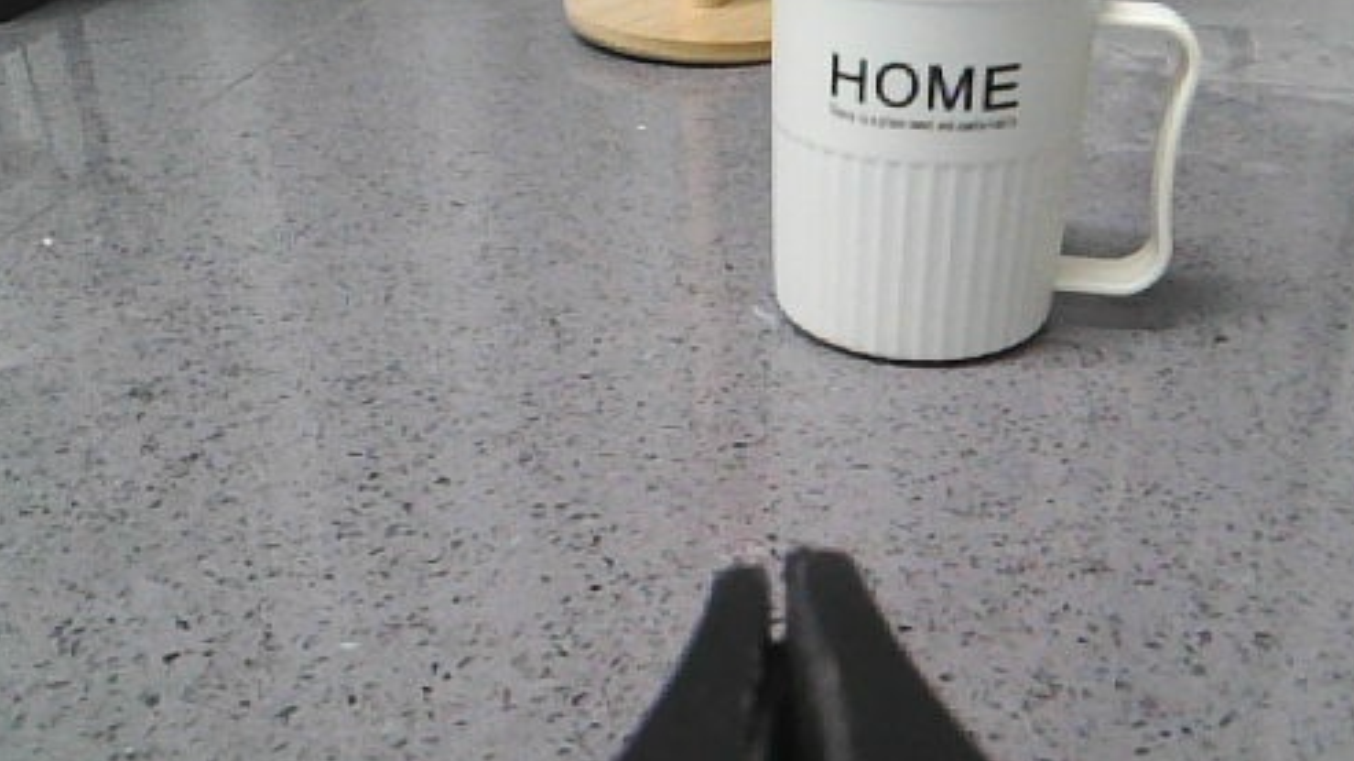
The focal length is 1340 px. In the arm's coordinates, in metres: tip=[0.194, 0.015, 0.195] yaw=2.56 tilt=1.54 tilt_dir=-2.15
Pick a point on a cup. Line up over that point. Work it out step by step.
Cup: pixel (937, 138)
Where the gripper would land: below the picture
Error right in the picture ≈ 0.036 m
Error up in the picture ≈ 0.198 m
Picture right, in the arm's axes = (cos(yaw), sin(yaw)) = (cos(2.56), sin(2.56)) = (-0.836, 0.549)
Picture up, in the arm's axes = (-sin(yaw), cos(yaw)) = (-0.549, -0.836)
Move = error right * picture right + error up * picture up = 0.036 * (-0.836, 0.549) + 0.198 * (-0.549, -0.836) = (-0.139, -0.146) m
New position = tip + move = (0.194, 0.015) + (-0.139, -0.146) = (0.055, -0.131) m
Length of the move = sqrt((-0.139)^2 + (-0.146)^2) = 0.202 m
Already lined up (within 0.02 m)? 0.202 >= 0.02, so no
